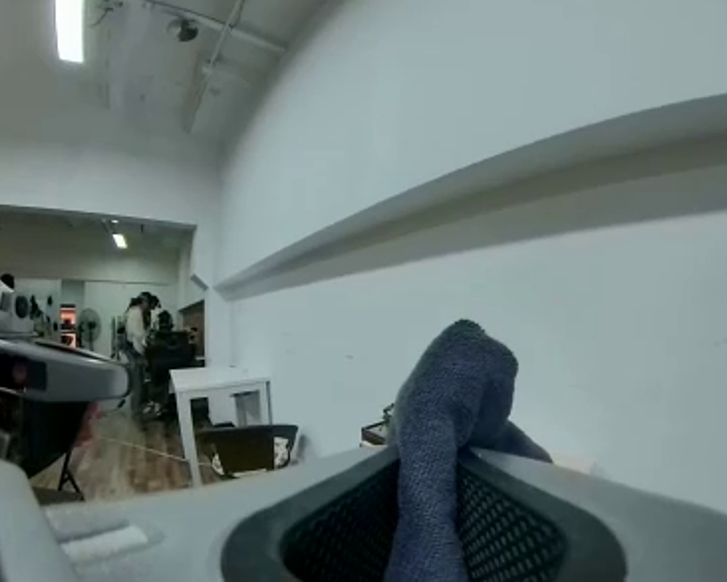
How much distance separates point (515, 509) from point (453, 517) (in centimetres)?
3.4

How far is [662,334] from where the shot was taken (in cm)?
39.8

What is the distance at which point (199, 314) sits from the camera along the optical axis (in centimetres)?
443.3

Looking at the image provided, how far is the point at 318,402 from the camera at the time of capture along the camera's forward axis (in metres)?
1.463

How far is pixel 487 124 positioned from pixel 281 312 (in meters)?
1.604

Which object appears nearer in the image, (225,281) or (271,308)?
(271,308)

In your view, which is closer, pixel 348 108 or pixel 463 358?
pixel 463 358

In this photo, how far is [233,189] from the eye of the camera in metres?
2.595

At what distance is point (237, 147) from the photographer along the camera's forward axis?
270.6cm

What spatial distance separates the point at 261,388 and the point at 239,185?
5.221 ft

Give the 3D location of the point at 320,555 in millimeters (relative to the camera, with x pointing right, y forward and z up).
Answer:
(-15, 65, -69)

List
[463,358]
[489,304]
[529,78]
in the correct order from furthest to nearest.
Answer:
[489,304], [529,78], [463,358]

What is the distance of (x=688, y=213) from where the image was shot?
362 millimetres

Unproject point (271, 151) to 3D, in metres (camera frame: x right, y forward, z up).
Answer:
(-0.595, 1.810, 0.854)

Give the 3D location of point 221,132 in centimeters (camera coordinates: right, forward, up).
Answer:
(-166.0, 317.5, 176.8)

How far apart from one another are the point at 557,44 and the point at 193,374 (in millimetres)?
2714

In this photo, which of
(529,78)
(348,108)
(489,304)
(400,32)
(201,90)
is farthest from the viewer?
(201,90)

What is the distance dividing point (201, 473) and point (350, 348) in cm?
170.5

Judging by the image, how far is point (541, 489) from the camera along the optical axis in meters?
0.064

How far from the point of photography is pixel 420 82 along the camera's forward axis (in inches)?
30.51

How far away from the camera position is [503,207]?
715 millimetres

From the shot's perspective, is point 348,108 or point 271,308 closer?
point 348,108

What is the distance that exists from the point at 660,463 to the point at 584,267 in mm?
461
